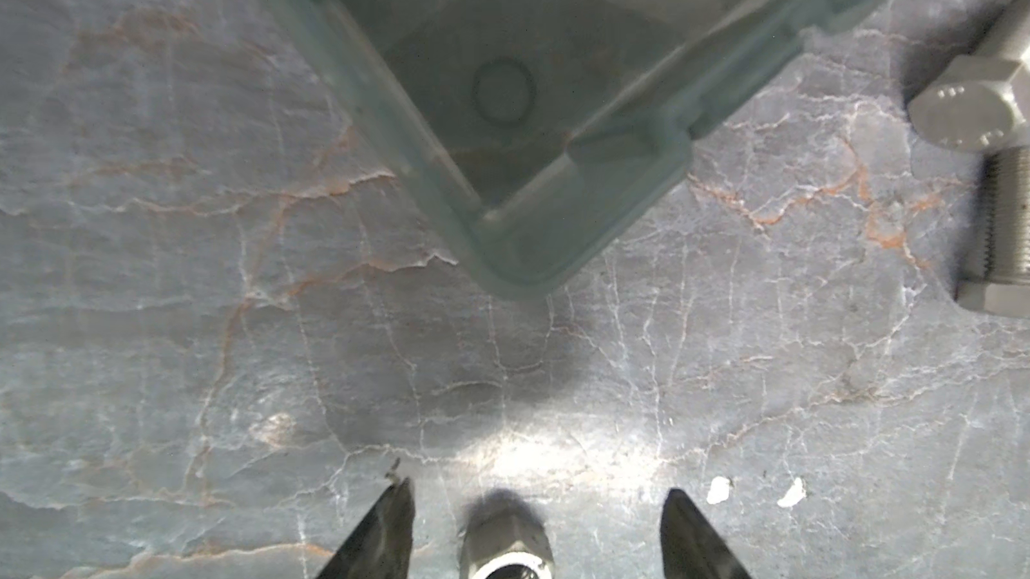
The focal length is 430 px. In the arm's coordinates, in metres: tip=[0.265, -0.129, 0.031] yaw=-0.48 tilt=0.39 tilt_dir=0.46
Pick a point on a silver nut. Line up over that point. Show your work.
Silver nut: at (507, 553)
Going straight down, the gripper lands at: (508, 440)
Offset right in the picture ~ -0.003 m
Offset up in the picture ~ -0.022 m
Picture right, in the arm's axes = (cos(yaw), sin(yaw)) = (cos(-0.48), sin(-0.48)) = (0.887, -0.462)
Picture up, in the arm's axes = (-sin(yaw), cos(yaw)) = (0.462, 0.887)
Move = offset right * picture right + offset up * picture up = -0.003 * (0.887, -0.462) + (-0.022) * (0.462, 0.887) = (-0.013, -0.018) m
Target = tip + move = (0.265, -0.129) + (-0.013, -0.018) = (0.252, -0.147) m
Length of the move = sqrt((-0.013)**2 + (-0.018)**2) = 0.022 m
Lined up before the move (within 0.02 m)? 0.022 >= 0.02, so no
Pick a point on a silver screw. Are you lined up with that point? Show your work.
Silver screw: at (1018, 290)
Going straight down, the gripper lands at: (508, 440)
Offset right in the picture ~ 0.152 m
Offset up in the picture ~ 0.036 m
Picture right, in the arm's axes = (cos(yaw), sin(yaw)) = (cos(-0.48), sin(-0.48)) = (0.887, -0.462)
Picture up, in the arm's axes = (-sin(yaw), cos(yaw)) = (0.462, 0.887)
Move = offset right * picture right + offset up * picture up = 0.152 * (0.887, -0.462) + 0.036 * (0.462, 0.887) = (0.151, -0.038) m
Target = tip + move = (0.265, -0.129) + (0.151, -0.038) = (0.416, -0.167) m
Length of the move = sqrt(0.151**2 + (-0.038)**2) = 0.156 m
Lined up (within 0.02 m)? 0.156 >= 0.02, so no
